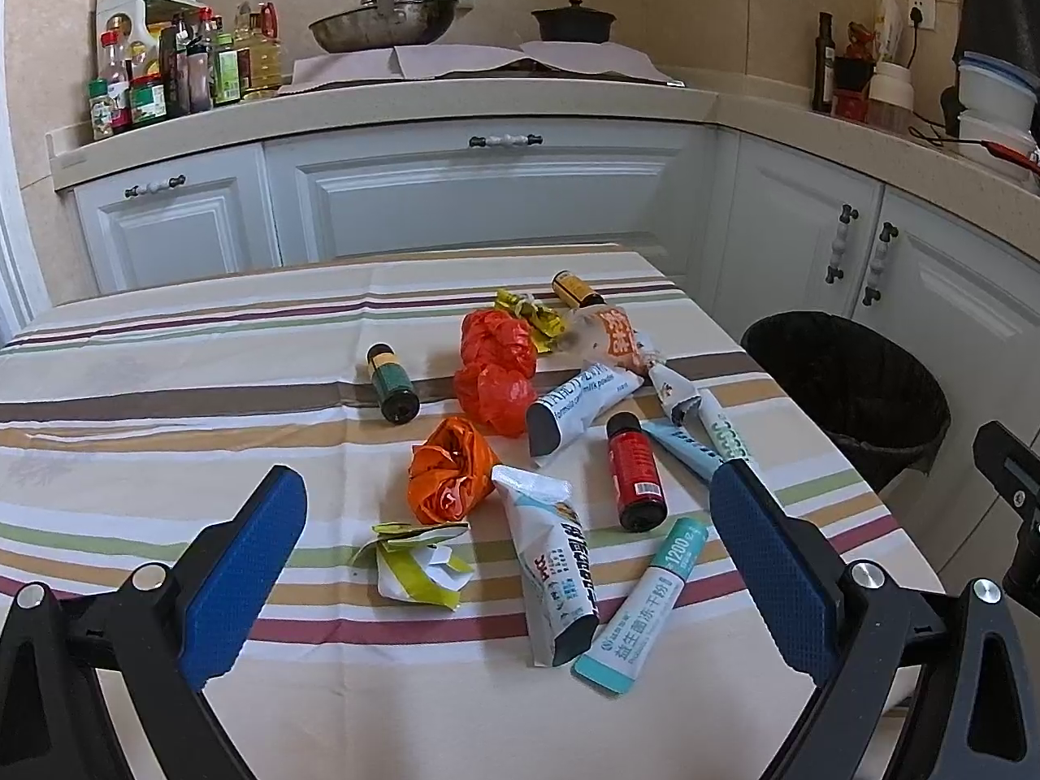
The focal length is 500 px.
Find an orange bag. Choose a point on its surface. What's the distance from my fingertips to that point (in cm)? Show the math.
Where the fingertips would meet: pixel (505, 461), depth ≈ 13.1 cm
Orange bag: pixel (451, 466), depth ≈ 22.5 cm
Forward = object depth - fingertip depth = 22.5 - 13.1 = 9.4 cm
Right of the fingertips ≈ -2.5 cm
Down from the fingertips ≈ 2.8 cm
Total distance = √(forward² + right² + down²) = √(9.4² + (-2.5)² + 2.8²) = 10.1 cm
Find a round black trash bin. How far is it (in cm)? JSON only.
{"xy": [871, 396], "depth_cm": 52.0}
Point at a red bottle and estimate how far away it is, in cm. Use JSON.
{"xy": [641, 503], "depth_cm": 21.2}
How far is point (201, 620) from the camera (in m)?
0.060
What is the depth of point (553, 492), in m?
0.233
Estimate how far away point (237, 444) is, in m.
0.268
